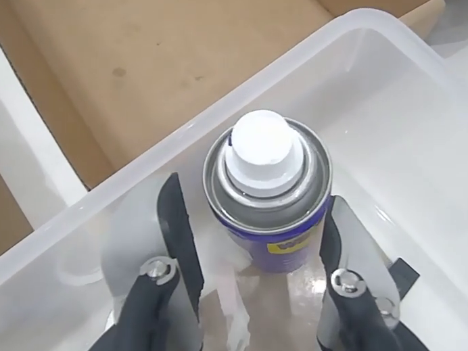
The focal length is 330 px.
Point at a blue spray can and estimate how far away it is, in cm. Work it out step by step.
Location: (268, 208)
Edges: (227, 230), (322, 144)
Size in the image = sqrt((322 - 227)^2 + (230 - 144)^2) = 128 px
Real size: about 4.1 cm
Depth = focal length * real size / size in the image = 330 * 4.1 / 128 = 10.6 cm
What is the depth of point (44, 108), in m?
0.16
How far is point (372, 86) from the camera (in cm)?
14.9
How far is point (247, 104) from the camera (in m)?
0.12
